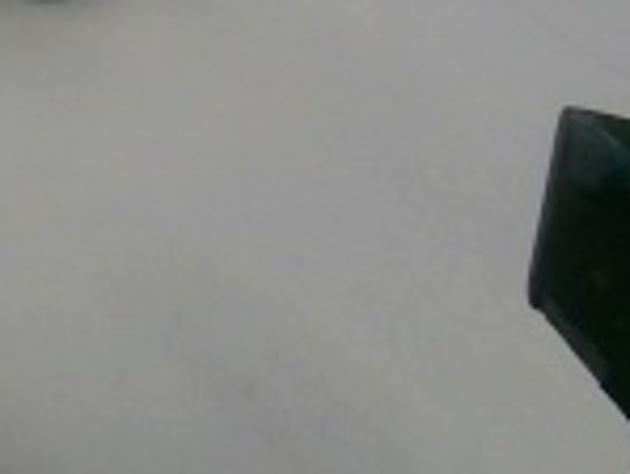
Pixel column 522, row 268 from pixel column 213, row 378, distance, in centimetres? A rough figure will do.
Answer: 9
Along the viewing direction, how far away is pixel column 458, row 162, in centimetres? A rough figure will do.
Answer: 24
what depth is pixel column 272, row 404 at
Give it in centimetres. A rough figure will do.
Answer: 17
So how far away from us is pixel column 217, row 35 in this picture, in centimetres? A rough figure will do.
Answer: 23
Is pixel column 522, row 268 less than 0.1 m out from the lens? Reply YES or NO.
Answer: NO
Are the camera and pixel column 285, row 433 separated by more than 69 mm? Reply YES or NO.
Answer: YES
